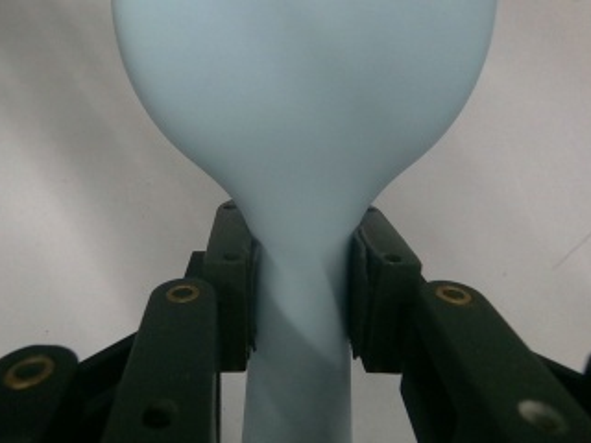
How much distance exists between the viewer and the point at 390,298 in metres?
0.077

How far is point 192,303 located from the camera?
0.225ft

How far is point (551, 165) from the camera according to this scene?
18.6 centimetres

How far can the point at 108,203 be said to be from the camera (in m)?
0.170

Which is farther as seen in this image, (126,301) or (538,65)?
(538,65)

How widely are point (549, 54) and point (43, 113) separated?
23.9 cm

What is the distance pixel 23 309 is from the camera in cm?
15.8

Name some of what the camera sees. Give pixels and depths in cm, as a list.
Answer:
- narrow handle [301,305]: 8.9 cm

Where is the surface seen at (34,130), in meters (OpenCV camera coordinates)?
(-0.121, -0.042, 0.175)

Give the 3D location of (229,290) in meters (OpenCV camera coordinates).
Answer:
(-0.013, 0.013, 0.075)

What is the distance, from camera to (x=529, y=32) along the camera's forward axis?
200 millimetres

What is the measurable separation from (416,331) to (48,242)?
15.8 cm

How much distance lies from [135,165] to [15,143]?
0.058 m

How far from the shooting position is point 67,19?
0.188 meters

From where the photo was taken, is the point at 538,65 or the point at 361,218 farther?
the point at 538,65

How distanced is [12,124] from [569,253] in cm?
25.3

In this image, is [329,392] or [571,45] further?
[571,45]

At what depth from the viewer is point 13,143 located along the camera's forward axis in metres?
0.173
